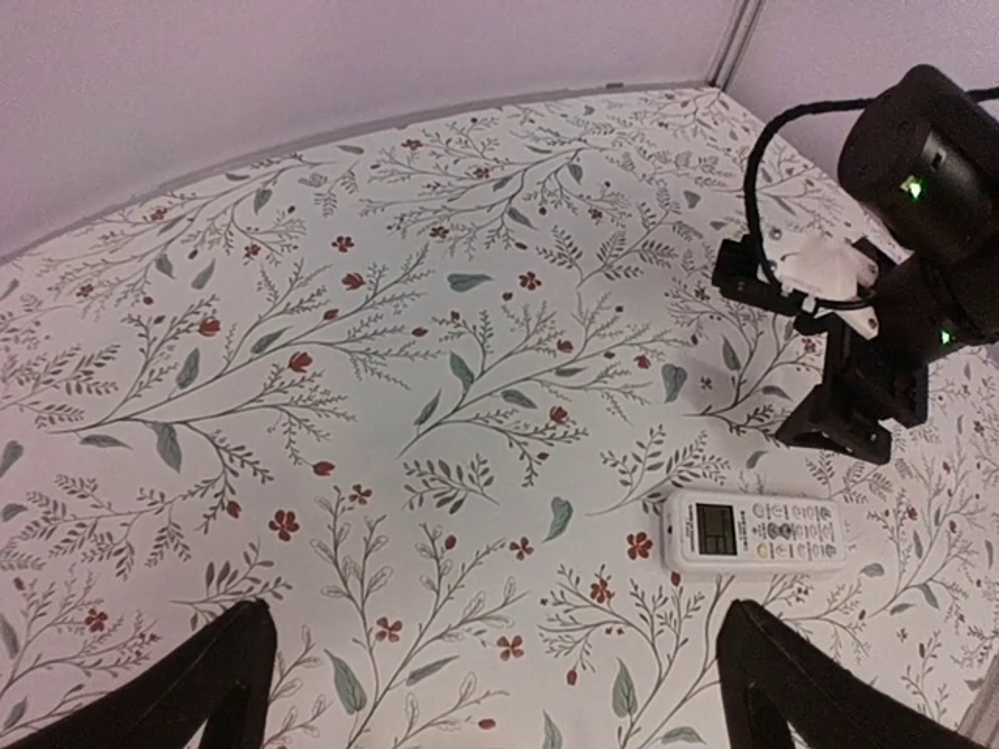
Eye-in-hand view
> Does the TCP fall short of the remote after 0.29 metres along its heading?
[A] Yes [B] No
[B]
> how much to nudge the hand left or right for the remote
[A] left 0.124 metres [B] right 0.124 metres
[B]
